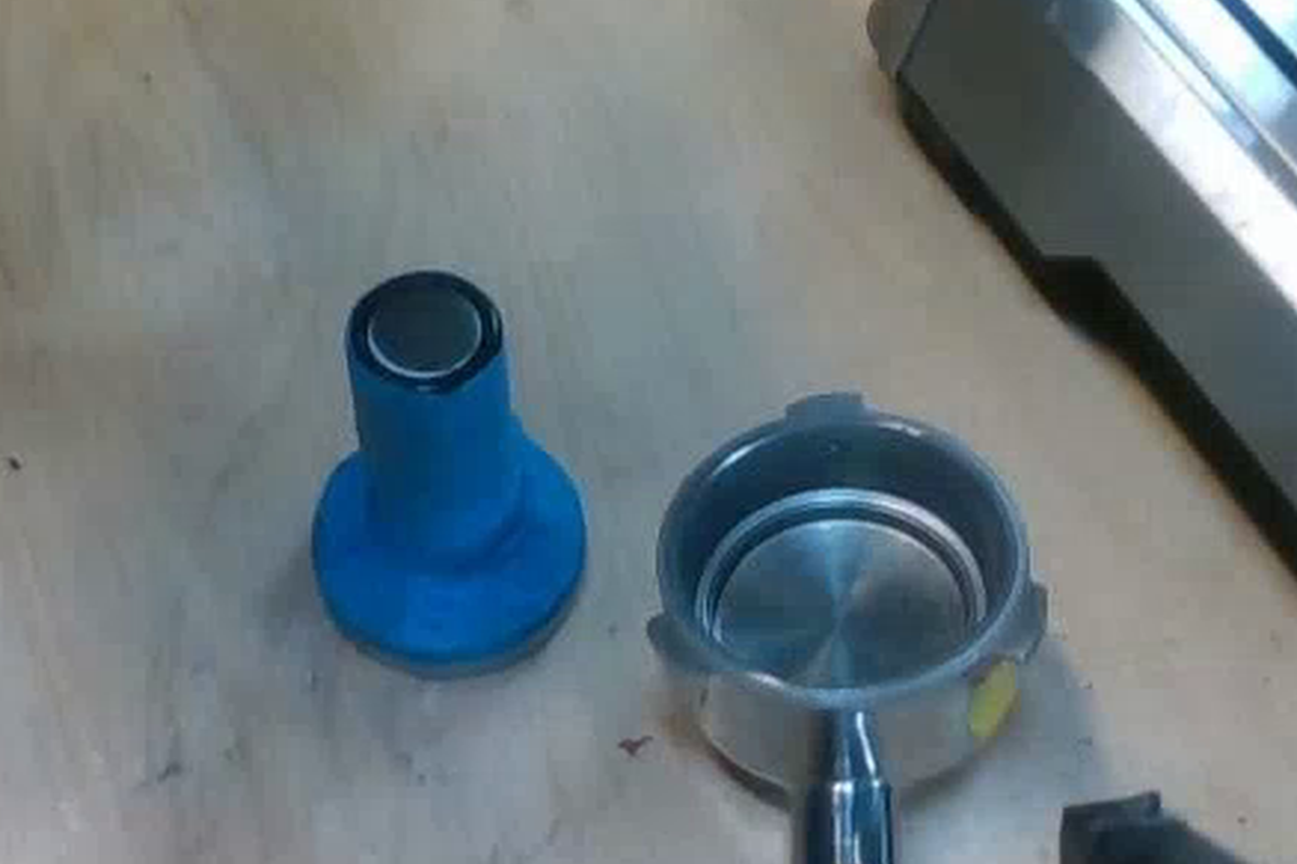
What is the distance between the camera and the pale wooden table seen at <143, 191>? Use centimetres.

39.3 cm.

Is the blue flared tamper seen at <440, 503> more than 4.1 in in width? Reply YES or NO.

NO.

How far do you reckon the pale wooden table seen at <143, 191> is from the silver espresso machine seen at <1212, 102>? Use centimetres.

21.5 cm.

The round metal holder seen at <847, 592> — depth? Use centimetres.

31.2 cm.

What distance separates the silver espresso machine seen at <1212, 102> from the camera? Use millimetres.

321 mm.

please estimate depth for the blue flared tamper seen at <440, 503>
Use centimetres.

30.1 cm.

